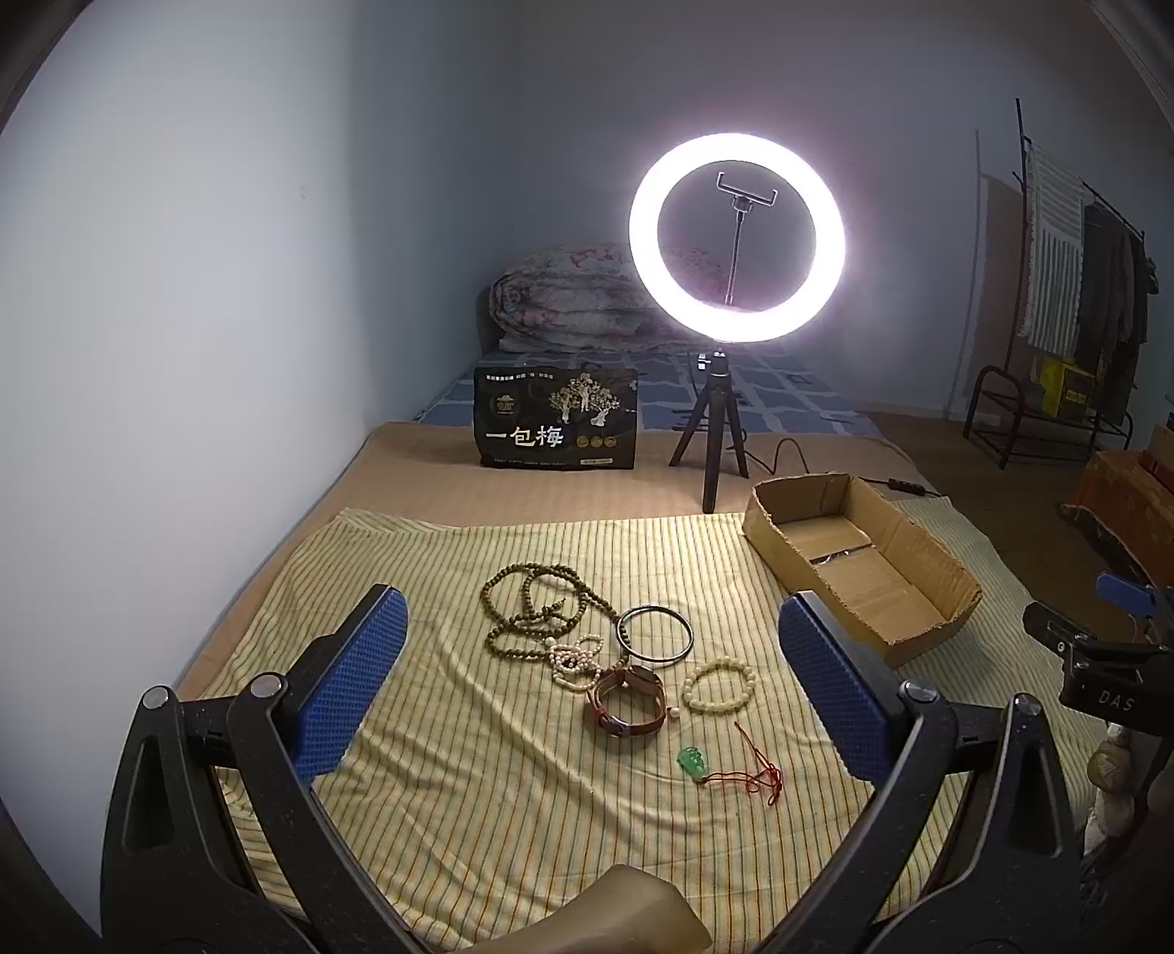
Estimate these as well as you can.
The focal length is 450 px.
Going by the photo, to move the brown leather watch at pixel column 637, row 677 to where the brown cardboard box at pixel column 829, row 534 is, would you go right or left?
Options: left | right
right
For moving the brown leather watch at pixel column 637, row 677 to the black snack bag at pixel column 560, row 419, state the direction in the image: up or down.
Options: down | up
up
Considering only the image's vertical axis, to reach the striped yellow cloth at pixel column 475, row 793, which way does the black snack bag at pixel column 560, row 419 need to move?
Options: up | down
down
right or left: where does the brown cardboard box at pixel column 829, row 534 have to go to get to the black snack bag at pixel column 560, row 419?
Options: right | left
left
